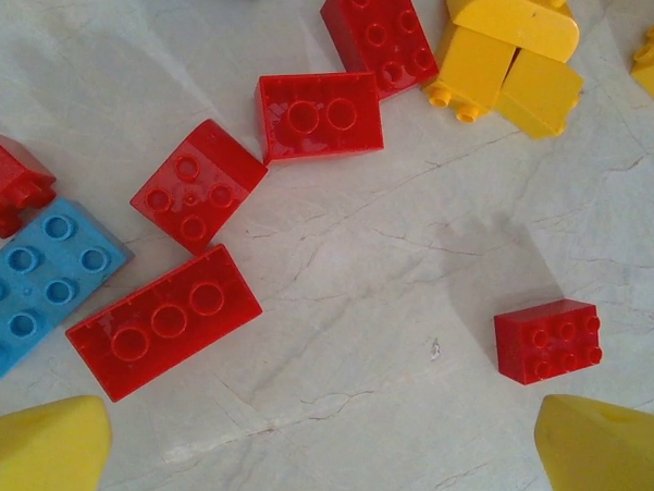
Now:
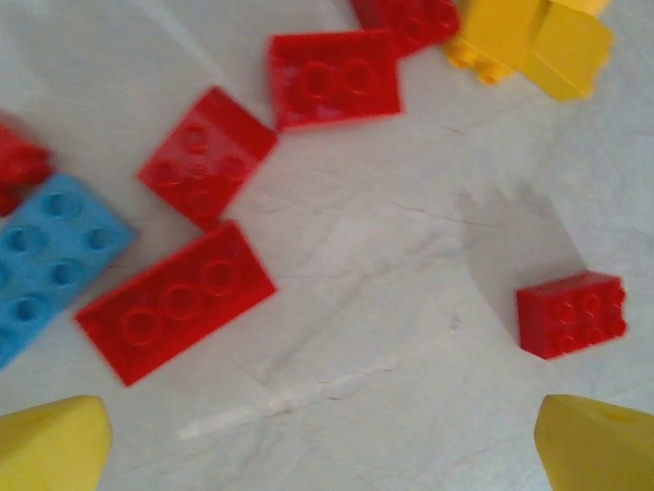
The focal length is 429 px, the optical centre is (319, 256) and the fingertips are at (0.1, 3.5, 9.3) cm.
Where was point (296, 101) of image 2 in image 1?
[283, 136]
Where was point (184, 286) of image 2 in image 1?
[172, 306]
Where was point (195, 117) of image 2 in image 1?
[188, 148]
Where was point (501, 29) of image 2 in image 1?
[475, 73]
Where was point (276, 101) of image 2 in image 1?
[265, 135]
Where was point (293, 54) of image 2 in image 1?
[282, 93]
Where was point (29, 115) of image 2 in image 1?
[35, 144]
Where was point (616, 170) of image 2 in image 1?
[590, 203]
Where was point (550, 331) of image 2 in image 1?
[527, 356]
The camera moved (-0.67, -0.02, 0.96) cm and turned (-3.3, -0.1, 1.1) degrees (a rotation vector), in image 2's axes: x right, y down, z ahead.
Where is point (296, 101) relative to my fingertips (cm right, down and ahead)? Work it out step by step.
Same point in image 1: (283, 136)
Lens distortion: small, but the shift is too small to rely on once the turn is undone
Depth by eye ≈ 15.4 cm
Right of the camera = (x − centre x) × depth ÷ focal length = (296 − 319) × 15.4 ÷ 429 = -0.8 cm
Down from the camera = (y − centre y) × depth ÷ focal length = (101 − 256) × 15.4 ÷ 429 = -5.6 cm
From the fingertips = (right, down, depth) − fingertips = (-0.8, -5.6, 15.4) − (0.1, 3.5, 9.3) = (-0.9, -9.1, 6.1) cm
Between the fingers? no
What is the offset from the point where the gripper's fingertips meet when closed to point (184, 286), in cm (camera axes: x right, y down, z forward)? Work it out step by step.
Same point in image 1: (172, 306)
Lens distortion: small
Without the rotation = (172, 306) rotated by (3.3, 0.1, -1.1) degrees = (174, 284)
Disparity in x = 174 − 184 = -10 px
Pixels from centre = 174 − 319 = -145 px
Depth = (focal length × move right − pixels from centre × move ahead) ÷ disparity = (429 × (-0.67) − (-145) × 0.96) ÷ (-10) = (-287.43 − (-139.2)) ÷ (-10) = -148.23 ÷ (-10) = 14.8 cm
Right of the camera = (x − centre x) × depth ÷ focal length = (184 − 319) × 14.8 ÷ 429 = -4.7 cm
Down from the camera = (y − centre y) × depth ÷ focal length = (286 − 256) × 14.8 ÷ 429 = 1.0 cm
From the fingertips = (right, down, depth) − fingertips = (-4.7, 1.0, 14.8) − (0.1, 3.5, 9.3) = (-4.8, -2.5, 5.5) cm
Between the fingers? no
